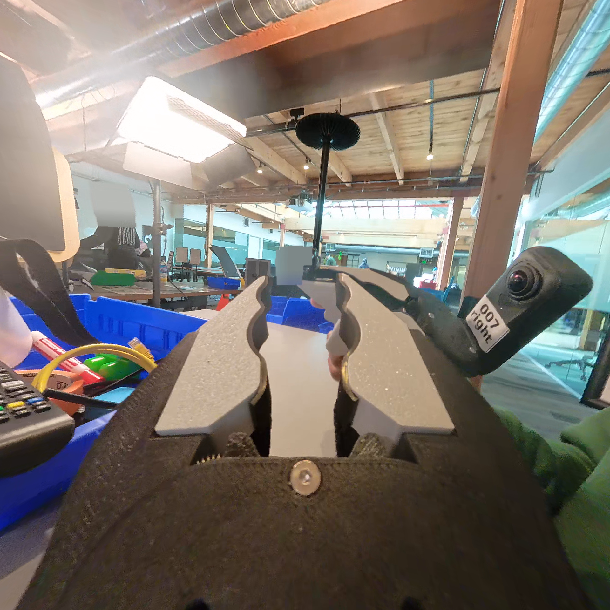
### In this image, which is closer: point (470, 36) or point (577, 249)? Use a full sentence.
In this photo, of point (470, 36) and point (577, 249), the one closer to the camera is point (470, 36).

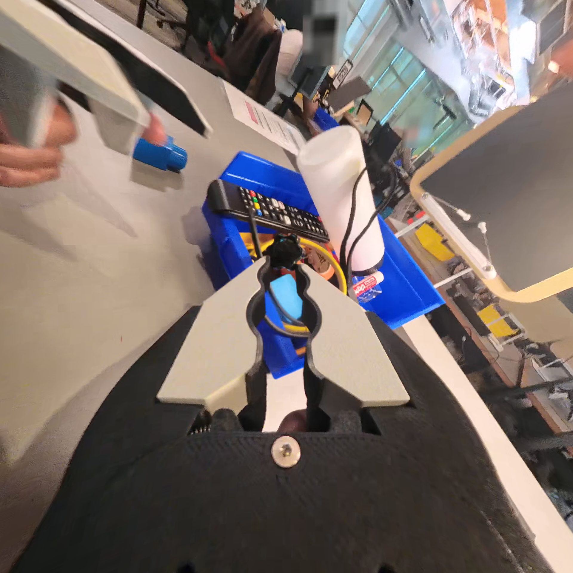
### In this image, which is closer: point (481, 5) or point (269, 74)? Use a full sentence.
In this photo, of point (481, 5) and point (269, 74), the one closer to the camera is point (269, 74).

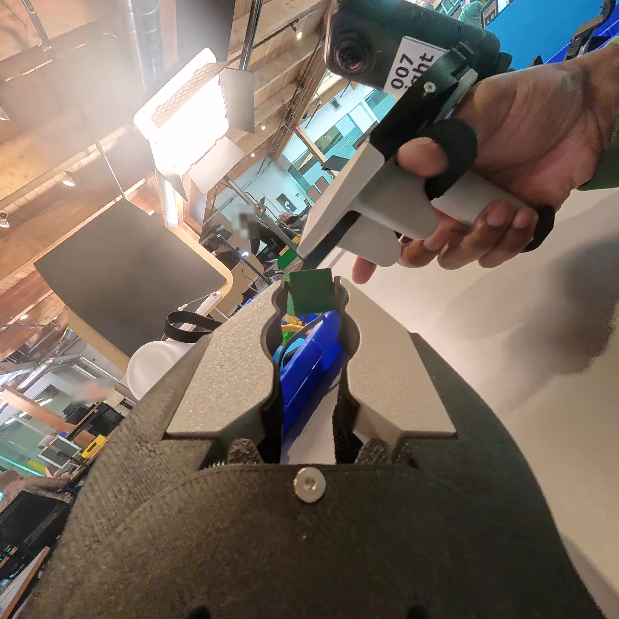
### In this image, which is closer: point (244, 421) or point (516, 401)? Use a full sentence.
In this photo, of point (244, 421) and point (516, 401), the one closer to the camera is point (244, 421).

